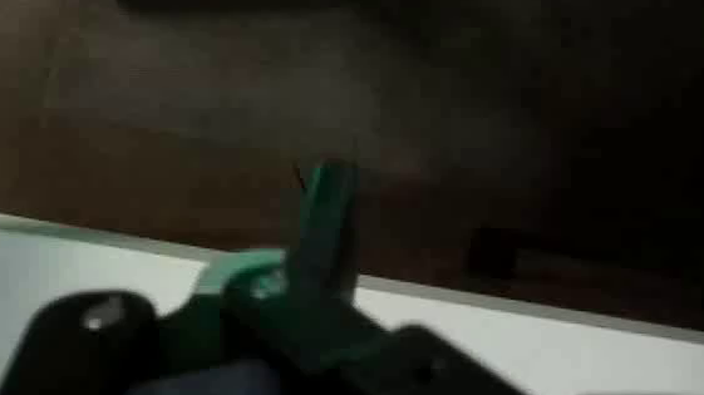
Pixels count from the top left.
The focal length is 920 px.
So is the floor at (370, 73) further from the camera than 2 m, would you say? (Y/N) N
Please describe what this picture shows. The picture is a dim, blurred view past dark green and black gripper parts, with a white surface ending in a straight edge and a dark, brownish area beyond it.
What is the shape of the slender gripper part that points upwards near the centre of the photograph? Long and roughly rectangular
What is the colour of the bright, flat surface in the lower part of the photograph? The surface is white.
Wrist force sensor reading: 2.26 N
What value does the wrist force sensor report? 2.26 N
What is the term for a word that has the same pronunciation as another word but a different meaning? Such a word is called a homophone.
